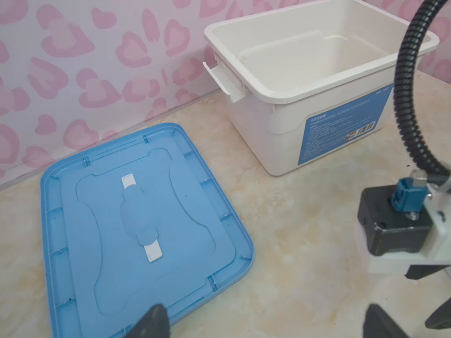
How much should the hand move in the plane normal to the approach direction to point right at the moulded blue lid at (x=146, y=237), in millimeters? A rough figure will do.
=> Left 164 millimeters, then down 172 millimeters.
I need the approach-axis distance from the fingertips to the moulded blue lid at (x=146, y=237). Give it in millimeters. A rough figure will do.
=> Approx. 243 millimeters.
